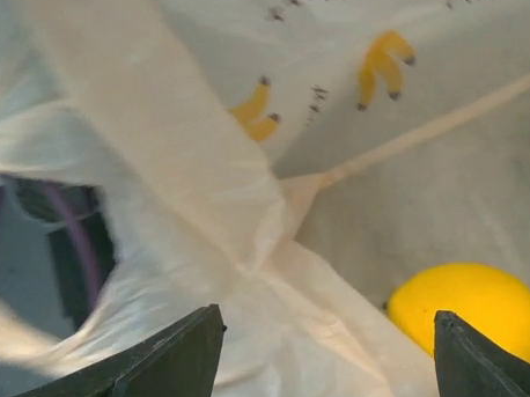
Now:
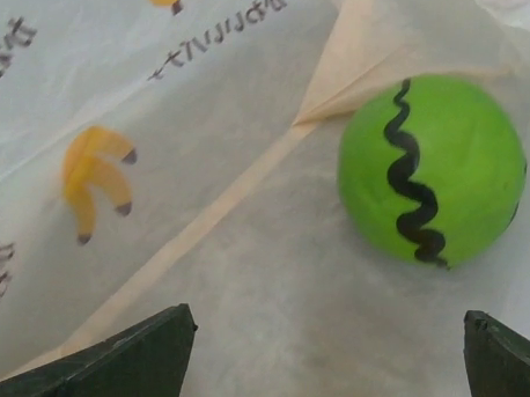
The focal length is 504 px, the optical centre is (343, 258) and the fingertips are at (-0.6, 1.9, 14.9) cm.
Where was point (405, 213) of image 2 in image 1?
out of view
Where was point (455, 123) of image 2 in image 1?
out of view
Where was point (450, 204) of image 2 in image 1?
out of view
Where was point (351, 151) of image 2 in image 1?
out of view
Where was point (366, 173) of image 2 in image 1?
out of view
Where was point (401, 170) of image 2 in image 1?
out of view
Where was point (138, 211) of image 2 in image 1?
[402, 100]
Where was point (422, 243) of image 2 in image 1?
out of view
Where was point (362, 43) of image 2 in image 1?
out of view
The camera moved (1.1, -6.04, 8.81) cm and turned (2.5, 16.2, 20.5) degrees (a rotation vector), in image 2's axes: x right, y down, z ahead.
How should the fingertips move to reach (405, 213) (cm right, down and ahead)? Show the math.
Match in image 1: out of view, so can't triangulate
Depth by eye ≈ 20.1 cm
Right of the camera = (x − centre x) × depth ÷ focal length = (405 − 343) × 20.1 ÷ 504 = 2.5 cm
Down from the camera = (y − centre y) × depth ÷ focal length = (213 − 258) × 20.1 ÷ 504 = -1.8 cm
From the fingertips = (right, down, depth) − fingertips = (2.5, -1.8, 20.1) − (-0.6, 1.9, 14.9) = (3.1, -3.7, 5.2) cm
Would closing now pinch that exact spot? no
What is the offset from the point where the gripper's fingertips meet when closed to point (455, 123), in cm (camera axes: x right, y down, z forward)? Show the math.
Match in image 1: out of view, so can't triangulate
Depth by eye ≈ 19.6 cm
Right of the camera = (x − centre x) × depth ÷ focal length = (455 − 343) × 19.6 ÷ 504 = 4.4 cm
Down from the camera = (y − centre y) × depth ÷ focal length = (123 − 258) × 19.6 ÷ 504 = -5.2 cm
From the fingertips = (right, down, depth) − fingertips = (4.4, -5.2, 19.6) − (-0.6, 1.9, 14.9) = (5.0, -7.1, 4.7) cm
Would closing now pinch that exact spot? no
